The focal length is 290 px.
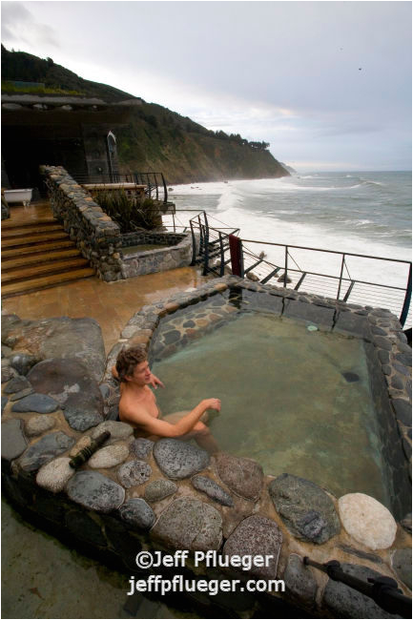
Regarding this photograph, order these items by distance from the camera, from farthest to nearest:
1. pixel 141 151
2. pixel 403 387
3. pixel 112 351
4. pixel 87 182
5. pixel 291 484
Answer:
pixel 141 151
pixel 87 182
pixel 112 351
pixel 403 387
pixel 291 484

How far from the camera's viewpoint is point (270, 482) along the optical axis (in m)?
2.00

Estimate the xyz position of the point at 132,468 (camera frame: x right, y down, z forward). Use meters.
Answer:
(-0.51, 1.08, 1.99)

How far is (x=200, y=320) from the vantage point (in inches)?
185

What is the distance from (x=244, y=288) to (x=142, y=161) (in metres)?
59.5

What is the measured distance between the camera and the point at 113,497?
1.82 metres

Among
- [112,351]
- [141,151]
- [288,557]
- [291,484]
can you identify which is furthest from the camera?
[141,151]

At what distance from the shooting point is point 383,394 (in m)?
3.16

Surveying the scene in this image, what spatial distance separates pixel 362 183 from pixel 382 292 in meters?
79.5

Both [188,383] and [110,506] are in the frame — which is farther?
[188,383]

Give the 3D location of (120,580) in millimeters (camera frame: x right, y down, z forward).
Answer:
(-583, 1836, 1974)

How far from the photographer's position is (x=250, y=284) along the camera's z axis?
565 cm

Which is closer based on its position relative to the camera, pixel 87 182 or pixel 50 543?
pixel 50 543

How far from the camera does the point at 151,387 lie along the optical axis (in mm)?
3361

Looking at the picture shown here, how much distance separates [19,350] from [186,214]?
2722 centimetres

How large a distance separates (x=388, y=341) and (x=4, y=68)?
76.7m

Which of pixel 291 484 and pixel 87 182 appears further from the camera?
pixel 87 182

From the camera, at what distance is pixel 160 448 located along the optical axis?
84.1 inches

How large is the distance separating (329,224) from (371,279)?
15.1m

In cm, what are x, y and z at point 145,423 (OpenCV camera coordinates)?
(-48, 89, 229)

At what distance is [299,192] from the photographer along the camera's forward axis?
57.2m

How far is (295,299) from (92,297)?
13.1 ft

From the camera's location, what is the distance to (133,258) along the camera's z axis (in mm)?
7035
